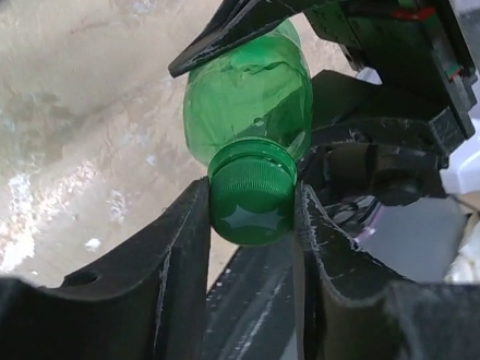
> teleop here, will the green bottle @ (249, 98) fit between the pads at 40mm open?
No
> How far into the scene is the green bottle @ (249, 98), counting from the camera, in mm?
176mm
